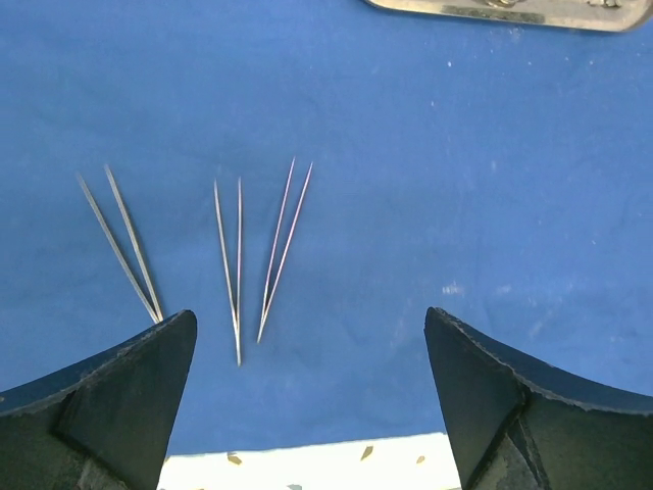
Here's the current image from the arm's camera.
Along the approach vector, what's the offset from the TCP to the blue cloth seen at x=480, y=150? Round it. about 17 cm
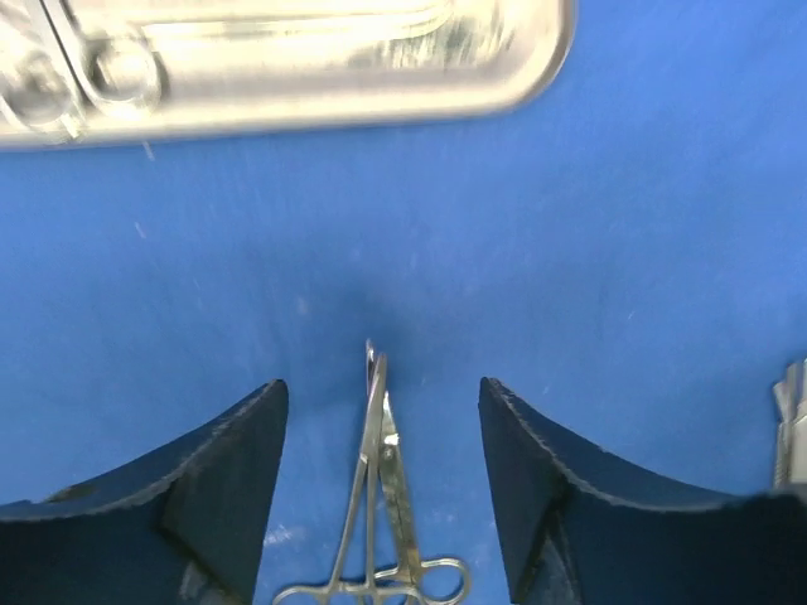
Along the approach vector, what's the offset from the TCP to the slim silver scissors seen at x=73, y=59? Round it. about 10 cm
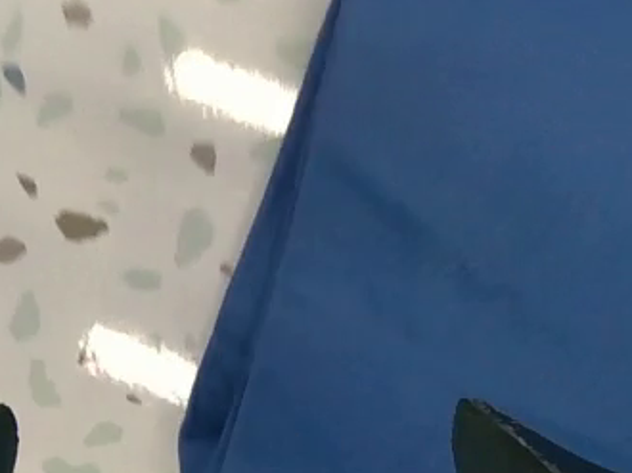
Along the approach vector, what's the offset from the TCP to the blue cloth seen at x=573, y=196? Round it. about 11 cm
